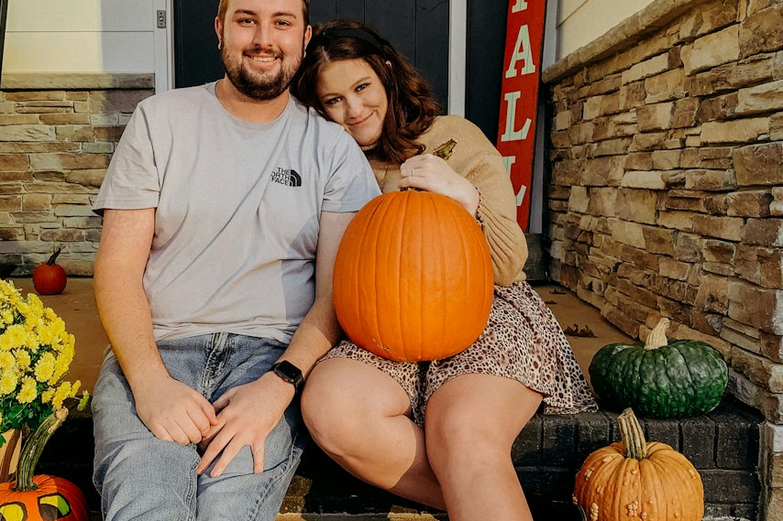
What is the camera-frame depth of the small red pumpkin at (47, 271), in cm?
405.1
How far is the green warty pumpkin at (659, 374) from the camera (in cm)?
205.3
